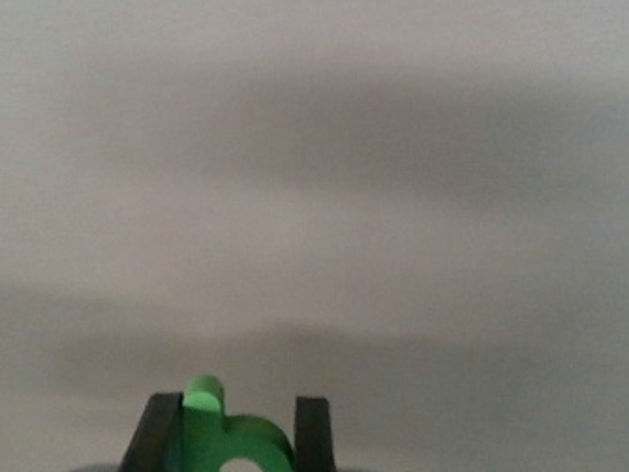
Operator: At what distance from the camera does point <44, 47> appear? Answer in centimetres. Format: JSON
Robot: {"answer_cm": 18.4}
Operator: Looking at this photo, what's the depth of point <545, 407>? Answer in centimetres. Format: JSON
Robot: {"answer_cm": 22.9}
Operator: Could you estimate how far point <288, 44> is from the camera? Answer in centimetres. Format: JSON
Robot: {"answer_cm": 18.8}
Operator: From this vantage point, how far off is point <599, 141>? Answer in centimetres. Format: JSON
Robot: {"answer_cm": 20.2}
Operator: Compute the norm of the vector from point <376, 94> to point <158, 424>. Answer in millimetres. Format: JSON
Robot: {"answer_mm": 101}
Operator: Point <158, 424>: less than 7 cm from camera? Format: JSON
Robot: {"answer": false}
